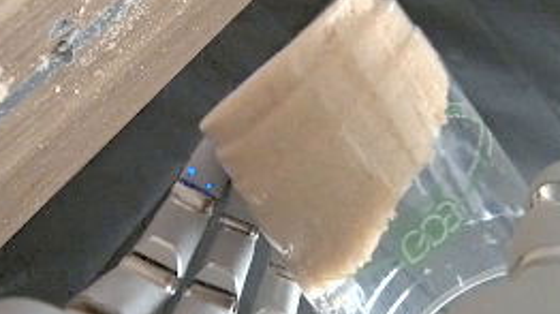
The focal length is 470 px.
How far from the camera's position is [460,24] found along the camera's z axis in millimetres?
822

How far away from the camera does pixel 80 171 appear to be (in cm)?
56.3

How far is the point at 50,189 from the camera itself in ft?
1.686

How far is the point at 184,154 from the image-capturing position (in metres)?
0.608

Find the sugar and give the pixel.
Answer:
[330, 124]

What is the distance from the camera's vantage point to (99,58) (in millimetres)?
376

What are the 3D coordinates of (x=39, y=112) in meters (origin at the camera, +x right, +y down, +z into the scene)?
(-0.162, -0.024, 0.351)

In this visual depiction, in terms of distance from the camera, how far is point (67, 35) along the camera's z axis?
306 millimetres

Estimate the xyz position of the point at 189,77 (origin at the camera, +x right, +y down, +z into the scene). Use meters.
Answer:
(-0.110, -0.085, 0.633)

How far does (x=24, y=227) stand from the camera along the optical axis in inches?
20.89

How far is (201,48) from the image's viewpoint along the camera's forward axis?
64.1 cm
